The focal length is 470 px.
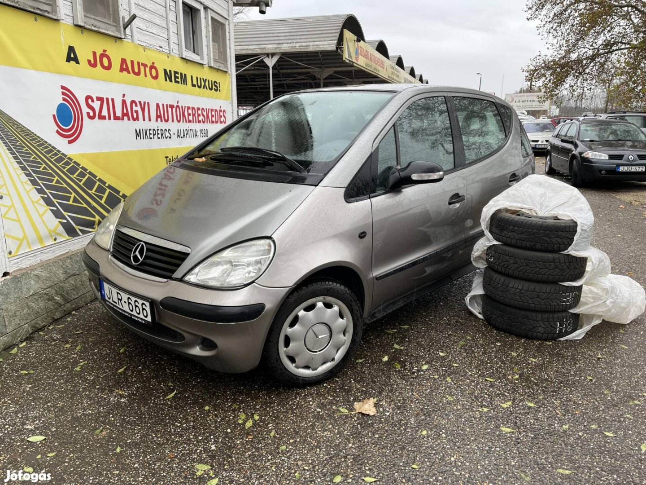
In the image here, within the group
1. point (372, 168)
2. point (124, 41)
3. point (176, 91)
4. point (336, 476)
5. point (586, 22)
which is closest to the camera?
point (336, 476)

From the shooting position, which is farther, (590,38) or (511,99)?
(511,99)

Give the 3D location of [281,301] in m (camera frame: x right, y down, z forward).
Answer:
(-0.22, 0.31, 2.48)

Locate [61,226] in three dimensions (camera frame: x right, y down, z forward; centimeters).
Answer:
(-218, -13, 390)

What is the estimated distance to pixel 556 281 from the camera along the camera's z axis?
3293mm

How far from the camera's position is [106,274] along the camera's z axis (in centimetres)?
279

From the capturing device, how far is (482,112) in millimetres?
4258

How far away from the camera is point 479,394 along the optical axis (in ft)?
9.20

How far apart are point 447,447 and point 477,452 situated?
5.7 inches

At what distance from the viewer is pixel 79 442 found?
2396mm

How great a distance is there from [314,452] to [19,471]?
139 centimetres

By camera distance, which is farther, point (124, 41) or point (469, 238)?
point (124, 41)

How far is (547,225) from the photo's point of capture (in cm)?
324

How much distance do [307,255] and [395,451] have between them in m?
1.09

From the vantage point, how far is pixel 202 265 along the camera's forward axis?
246 cm

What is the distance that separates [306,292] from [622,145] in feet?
35.8

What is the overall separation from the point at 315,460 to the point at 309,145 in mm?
1921

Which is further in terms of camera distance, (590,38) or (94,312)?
(590,38)

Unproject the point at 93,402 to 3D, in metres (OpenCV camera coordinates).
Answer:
(-1.33, 0.92, 2.72)

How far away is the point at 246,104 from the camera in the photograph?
2486cm

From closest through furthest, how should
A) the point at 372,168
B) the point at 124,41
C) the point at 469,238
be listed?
the point at 372,168
the point at 469,238
the point at 124,41

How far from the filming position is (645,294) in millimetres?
3814

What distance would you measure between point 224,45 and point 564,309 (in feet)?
18.7
